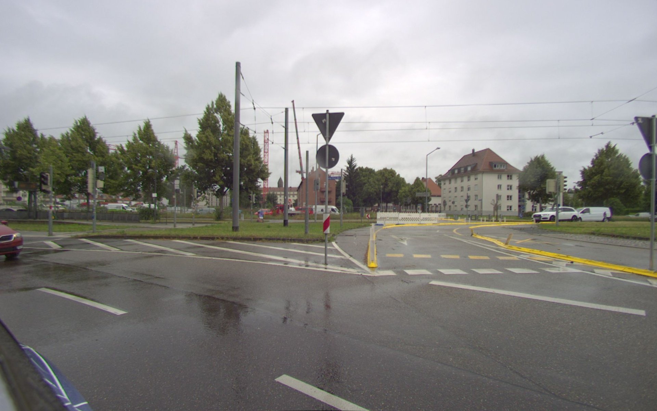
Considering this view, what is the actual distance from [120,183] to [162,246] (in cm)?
3733

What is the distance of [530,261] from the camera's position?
812 centimetres

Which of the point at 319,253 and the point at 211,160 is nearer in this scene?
the point at 319,253

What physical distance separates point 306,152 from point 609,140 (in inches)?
2401

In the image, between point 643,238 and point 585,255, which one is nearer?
point 585,255

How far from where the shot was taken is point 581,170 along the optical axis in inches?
2209

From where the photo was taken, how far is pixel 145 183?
4507 cm

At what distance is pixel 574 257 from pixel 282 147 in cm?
1943

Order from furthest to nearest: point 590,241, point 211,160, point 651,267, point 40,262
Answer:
point 211,160 → point 590,241 → point 40,262 → point 651,267

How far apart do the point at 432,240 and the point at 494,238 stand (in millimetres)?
2299

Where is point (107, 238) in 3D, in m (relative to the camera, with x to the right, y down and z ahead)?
(-9.67, 1.51, 15.28)

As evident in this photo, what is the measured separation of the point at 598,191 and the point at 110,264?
6490cm

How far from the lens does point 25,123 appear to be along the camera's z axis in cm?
4801

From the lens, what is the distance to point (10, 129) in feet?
153

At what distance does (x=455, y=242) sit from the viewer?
41.5ft

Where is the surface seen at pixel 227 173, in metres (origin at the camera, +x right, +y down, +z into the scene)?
(-11.32, -3.51, 40.39)

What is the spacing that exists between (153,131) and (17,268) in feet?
131

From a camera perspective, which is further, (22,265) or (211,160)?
(211,160)

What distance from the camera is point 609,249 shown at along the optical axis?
10.1m

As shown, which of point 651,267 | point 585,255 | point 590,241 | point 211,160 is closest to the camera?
point 651,267

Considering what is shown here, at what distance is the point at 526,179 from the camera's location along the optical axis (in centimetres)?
6392

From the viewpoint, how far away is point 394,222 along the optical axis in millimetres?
29350

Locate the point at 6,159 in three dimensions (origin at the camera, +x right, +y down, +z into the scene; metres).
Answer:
(-42.43, -5.82, 45.70)
